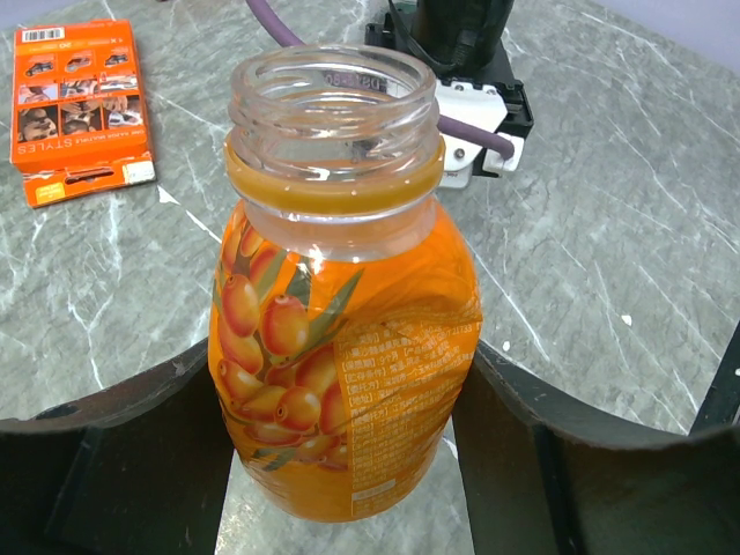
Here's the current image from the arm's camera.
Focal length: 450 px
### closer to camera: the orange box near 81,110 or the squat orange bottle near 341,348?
squat orange bottle

